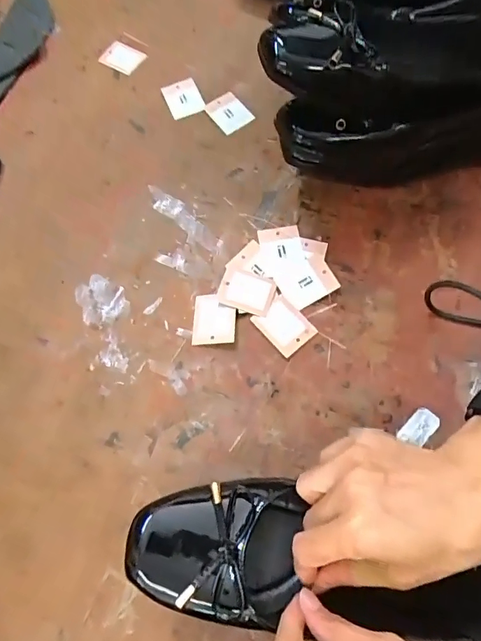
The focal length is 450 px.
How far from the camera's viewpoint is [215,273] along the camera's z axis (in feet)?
1.437

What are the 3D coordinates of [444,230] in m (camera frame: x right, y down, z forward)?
(0.200, -0.089, 0.440)

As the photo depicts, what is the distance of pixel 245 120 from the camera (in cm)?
51.6

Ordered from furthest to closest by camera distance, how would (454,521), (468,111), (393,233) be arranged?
(393,233), (468,111), (454,521)

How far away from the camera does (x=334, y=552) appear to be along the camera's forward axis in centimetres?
23.7

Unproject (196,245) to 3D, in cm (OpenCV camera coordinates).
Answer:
(-4.5, -7.6, 45.3)

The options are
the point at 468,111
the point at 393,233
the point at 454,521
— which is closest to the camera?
the point at 454,521

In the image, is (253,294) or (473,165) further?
(473,165)

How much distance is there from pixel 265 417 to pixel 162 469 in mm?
94

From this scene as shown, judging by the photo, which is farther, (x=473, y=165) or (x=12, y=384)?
(x=473, y=165)

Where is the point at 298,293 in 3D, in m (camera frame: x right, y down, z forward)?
(0.054, -0.025, 0.419)

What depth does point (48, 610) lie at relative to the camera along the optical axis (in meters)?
0.329

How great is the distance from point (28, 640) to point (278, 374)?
0.270m

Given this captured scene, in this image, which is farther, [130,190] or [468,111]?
[130,190]

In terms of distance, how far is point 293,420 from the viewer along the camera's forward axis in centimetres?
37.8

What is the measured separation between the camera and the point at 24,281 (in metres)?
0.447

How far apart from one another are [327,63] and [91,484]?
36.9cm

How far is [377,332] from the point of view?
406 millimetres

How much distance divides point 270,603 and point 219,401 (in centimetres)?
15.5

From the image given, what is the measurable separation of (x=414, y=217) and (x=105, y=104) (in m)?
0.379

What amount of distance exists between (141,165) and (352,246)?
0.814 ft

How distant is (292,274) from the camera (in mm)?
424

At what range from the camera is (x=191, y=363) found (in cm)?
40.2
